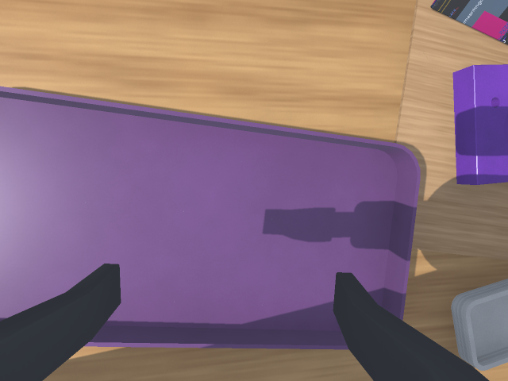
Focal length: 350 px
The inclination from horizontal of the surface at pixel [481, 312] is 0°.
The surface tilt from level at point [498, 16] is 43°.
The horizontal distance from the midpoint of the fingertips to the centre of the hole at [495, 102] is 22.8 cm.
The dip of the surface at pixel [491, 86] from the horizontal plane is 0°.
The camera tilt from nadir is 12°.
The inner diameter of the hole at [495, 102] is 0.8 cm.
